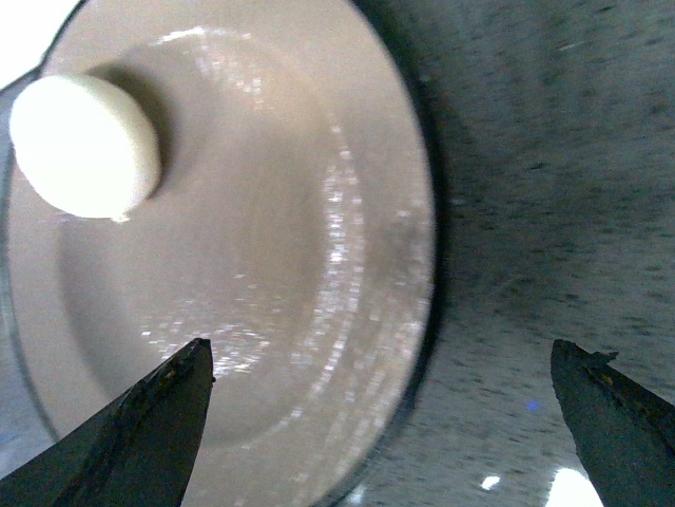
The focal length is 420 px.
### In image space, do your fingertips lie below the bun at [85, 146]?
yes

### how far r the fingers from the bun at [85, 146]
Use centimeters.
15.0 cm

